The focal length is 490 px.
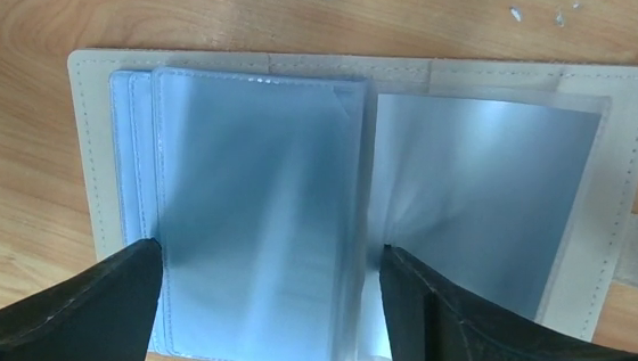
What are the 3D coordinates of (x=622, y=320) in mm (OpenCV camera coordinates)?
(94, 44, 155)

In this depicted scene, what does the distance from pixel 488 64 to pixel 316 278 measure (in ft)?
0.248

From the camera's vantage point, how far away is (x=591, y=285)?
0.152m

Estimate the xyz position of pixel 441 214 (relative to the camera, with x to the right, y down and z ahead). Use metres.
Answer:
(0.035, 0.010, 0.142)

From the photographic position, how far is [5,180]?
0.508 feet

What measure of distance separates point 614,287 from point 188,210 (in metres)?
0.130

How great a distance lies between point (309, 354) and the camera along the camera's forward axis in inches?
5.95

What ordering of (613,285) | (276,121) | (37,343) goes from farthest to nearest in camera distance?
(613,285), (276,121), (37,343)

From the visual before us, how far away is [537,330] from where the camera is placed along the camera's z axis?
0.270 feet

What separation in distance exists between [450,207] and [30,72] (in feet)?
0.429

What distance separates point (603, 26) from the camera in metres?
0.129

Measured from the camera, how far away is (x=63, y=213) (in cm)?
15.7

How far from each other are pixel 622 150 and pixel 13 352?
0.149 m

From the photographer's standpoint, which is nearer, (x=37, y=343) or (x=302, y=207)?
(x=37, y=343)

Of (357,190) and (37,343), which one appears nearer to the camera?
(37,343)

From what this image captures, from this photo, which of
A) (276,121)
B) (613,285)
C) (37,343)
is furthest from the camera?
(613,285)

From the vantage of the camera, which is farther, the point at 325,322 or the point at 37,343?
the point at 325,322

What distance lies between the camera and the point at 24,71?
0.467ft

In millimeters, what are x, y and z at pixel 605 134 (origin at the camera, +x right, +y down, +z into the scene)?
(77, -12, 137)

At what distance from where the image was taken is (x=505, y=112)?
0.134 m

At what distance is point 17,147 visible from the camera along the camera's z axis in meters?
0.151

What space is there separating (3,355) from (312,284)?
9.0cm
